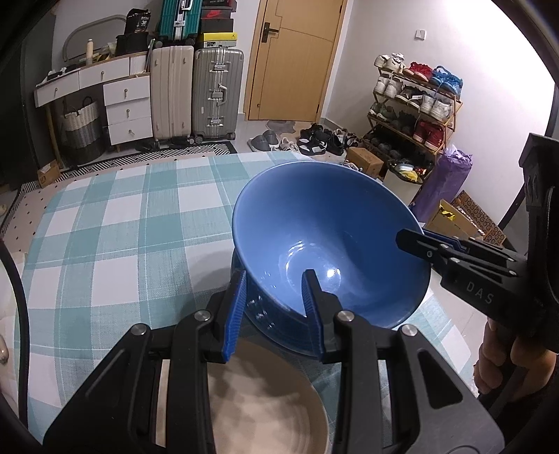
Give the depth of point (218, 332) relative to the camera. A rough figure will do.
0.07 m
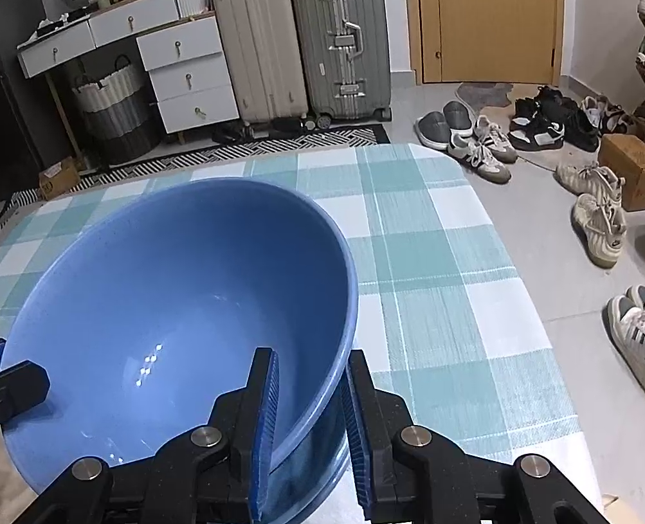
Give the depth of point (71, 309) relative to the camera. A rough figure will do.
0.18 m
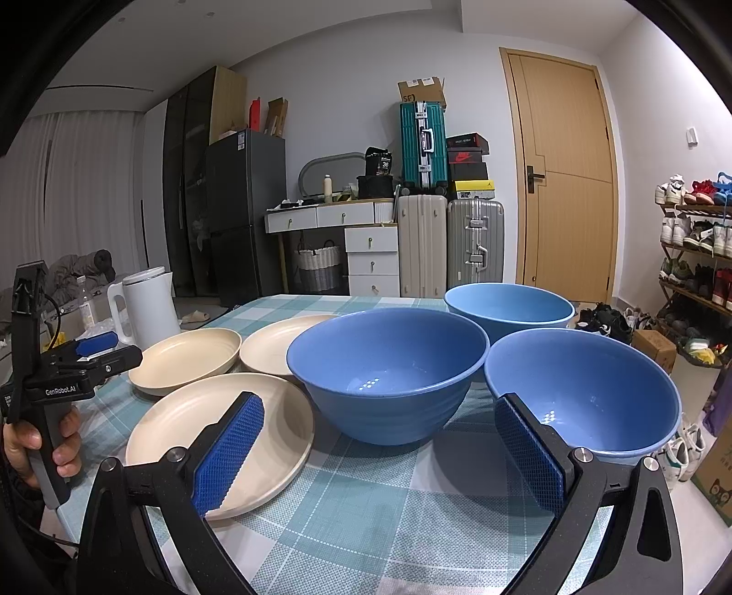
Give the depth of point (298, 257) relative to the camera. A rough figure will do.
2.17 m
